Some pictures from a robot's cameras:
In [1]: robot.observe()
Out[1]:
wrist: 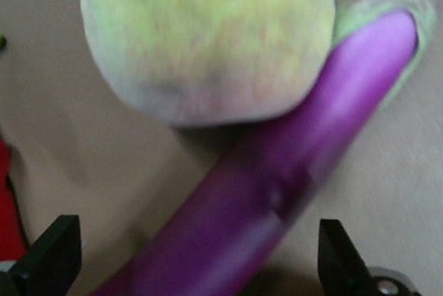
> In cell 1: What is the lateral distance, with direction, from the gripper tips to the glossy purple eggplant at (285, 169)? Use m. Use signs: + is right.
0.03
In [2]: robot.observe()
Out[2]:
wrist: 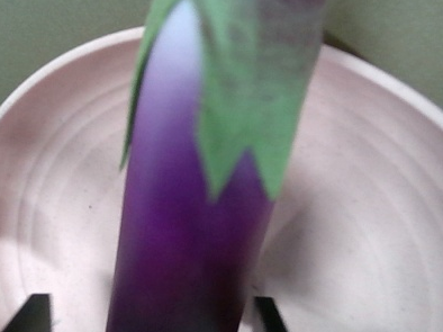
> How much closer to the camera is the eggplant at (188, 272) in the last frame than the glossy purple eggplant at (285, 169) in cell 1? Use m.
0.03
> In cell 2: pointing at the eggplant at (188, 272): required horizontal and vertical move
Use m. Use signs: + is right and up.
0.01, 0.04
